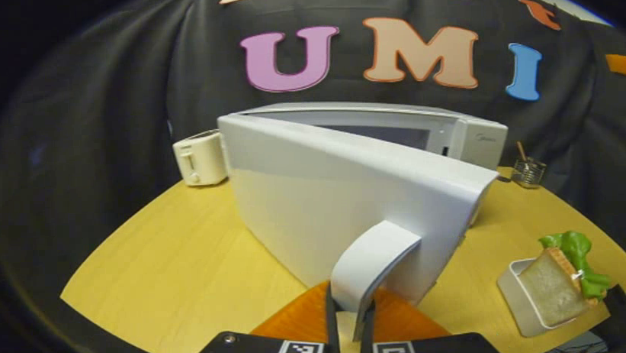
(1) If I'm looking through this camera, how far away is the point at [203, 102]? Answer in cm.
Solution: The point at [203, 102] sits about 74.1 centimeters away.
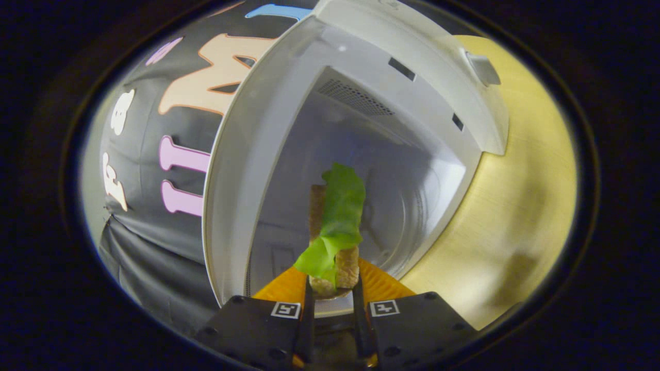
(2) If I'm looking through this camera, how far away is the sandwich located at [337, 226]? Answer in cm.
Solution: The sandwich located at [337, 226] sits about 10.9 centimeters away.
